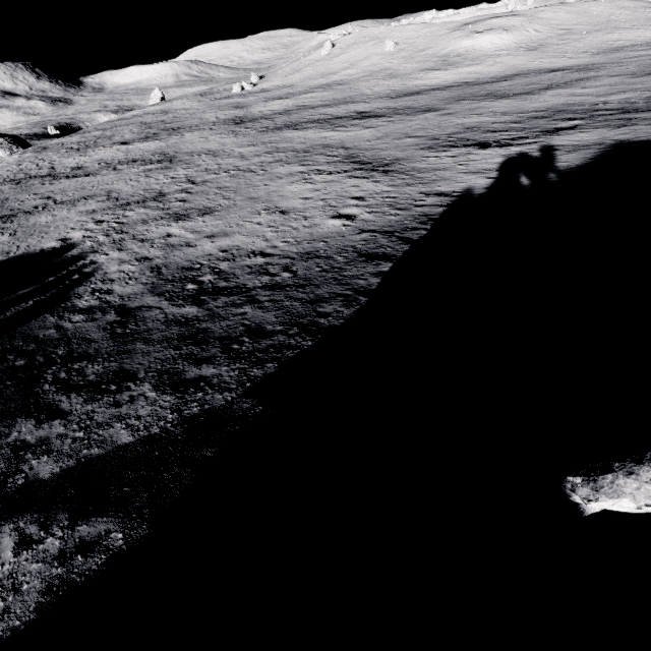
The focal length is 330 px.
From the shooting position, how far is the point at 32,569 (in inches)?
214

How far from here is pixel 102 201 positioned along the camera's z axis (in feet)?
95.4

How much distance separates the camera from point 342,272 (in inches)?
533

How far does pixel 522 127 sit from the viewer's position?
95.2ft

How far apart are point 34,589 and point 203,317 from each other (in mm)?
8646

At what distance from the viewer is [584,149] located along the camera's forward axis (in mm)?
21688

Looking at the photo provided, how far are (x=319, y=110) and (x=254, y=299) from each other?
5365cm

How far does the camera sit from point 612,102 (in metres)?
31.6

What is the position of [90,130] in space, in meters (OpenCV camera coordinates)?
(-54.94, -45.44, 75.94)

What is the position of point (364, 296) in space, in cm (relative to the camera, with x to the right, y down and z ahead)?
(137, -101, 1135)

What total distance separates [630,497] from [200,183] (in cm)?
3318

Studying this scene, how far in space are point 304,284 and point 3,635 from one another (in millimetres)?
11181

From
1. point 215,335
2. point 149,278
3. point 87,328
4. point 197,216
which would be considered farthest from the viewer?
point 197,216

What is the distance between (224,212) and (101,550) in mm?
21264

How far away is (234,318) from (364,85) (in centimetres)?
7454

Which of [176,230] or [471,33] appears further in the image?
[471,33]

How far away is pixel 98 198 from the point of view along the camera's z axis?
98.6 feet

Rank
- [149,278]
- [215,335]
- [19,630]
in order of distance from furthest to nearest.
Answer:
[149,278] > [215,335] > [19,630]

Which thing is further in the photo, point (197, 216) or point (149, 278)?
point (197, 216)

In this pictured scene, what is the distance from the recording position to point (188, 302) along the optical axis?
13.9 m

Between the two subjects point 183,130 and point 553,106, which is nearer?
point 553,106

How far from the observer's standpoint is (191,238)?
19.9 meters

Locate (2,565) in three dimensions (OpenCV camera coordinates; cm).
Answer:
(-564, 418, 568)
